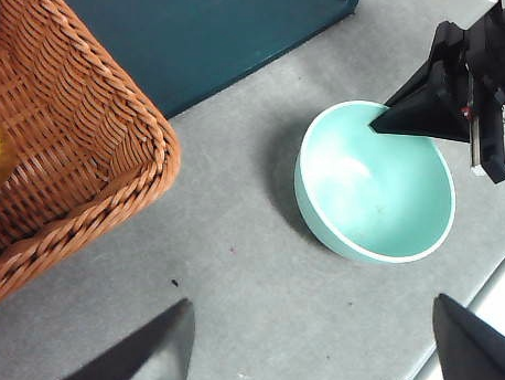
**Question:** In the gripper's frame, what's the up/down move from the current aim to the dark teal flat plate at (199,1)? Answer in cm. Leave out the unit. Positive means up.
**Answer:** 7.2

**Question:** How far past the fingertips, in the pointing direction, is the dark teal flat plate at (199,1)? Answer in cm. Leave out the unit.
**Answer:** 33.1

**Question:** Relative to the gripper, how far over to the left or right is the dark teal flat plate at (199,1)? Answer in cm. Leave out the unit. Positive means right.
**Answer:** -9.6

